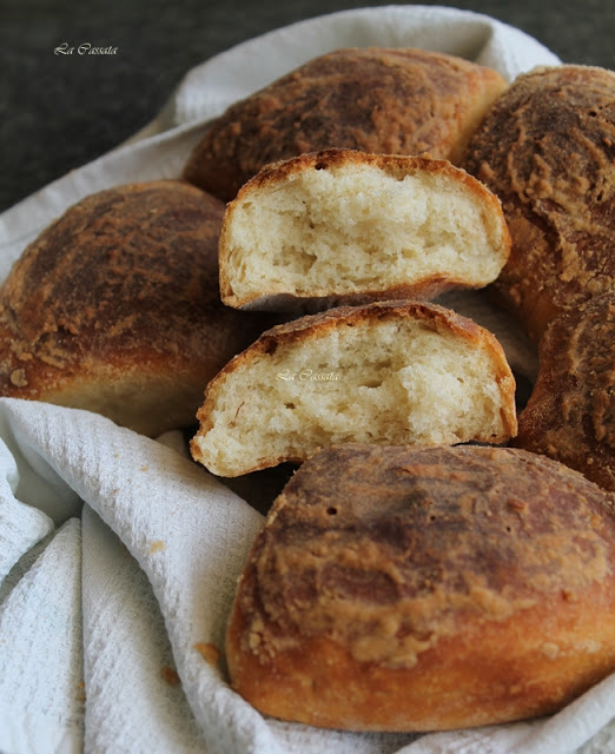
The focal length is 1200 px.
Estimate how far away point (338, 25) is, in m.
0.491
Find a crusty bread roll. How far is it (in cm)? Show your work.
Pixel: (356, 387)
Edges: (198, 412), (507, 363)
Span in pixels = √((507 − 198)² + (412 − 363)²) = 313 px
Actual span ≈ 9.0 cm
Depth = focal length × actual span ÷ span in pixels = 1200 × 9.0 ÷ 313 = 34.5 cm
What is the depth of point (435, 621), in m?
0.293
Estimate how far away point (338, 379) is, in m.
0.353
